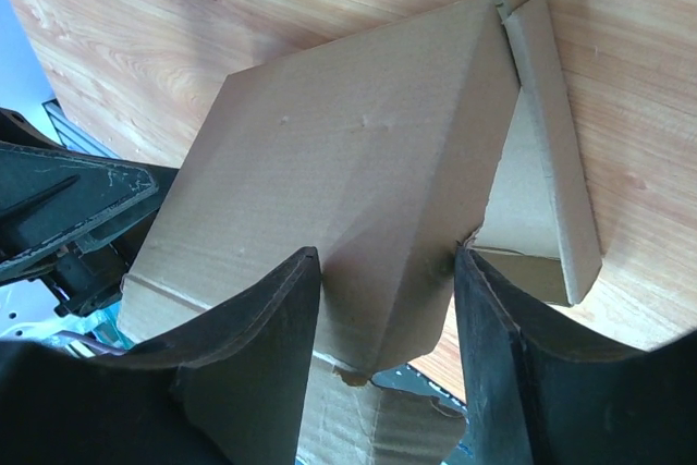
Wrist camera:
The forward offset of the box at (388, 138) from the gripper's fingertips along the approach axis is 0.039 meters.
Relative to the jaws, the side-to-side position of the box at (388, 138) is 0.007 meters to the right.
